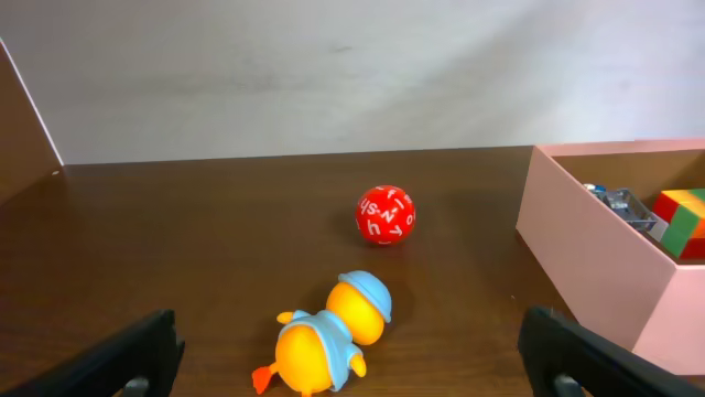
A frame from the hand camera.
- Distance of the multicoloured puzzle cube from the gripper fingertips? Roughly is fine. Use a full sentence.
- Measured at the fingertips, my distance to the multicoloured puzzle cube is 409 millimetres.
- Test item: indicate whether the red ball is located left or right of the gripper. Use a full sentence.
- In this image, the red ball sits on the gripper's right.
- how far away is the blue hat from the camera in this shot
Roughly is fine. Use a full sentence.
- The blue hat has a depth from the camera of 287 millimetres.
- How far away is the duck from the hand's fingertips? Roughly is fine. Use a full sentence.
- Measured at the fingertips, my distance to the duck is 160 millimetres.
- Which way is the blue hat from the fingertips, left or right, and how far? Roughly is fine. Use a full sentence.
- Laterally, the blue hat lies away from the gripper tips by 11 millimetres right.
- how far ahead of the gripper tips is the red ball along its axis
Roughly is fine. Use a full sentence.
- Only counting the approach direction, the red ball is forward of the fingertip plane by 255 millimetres.
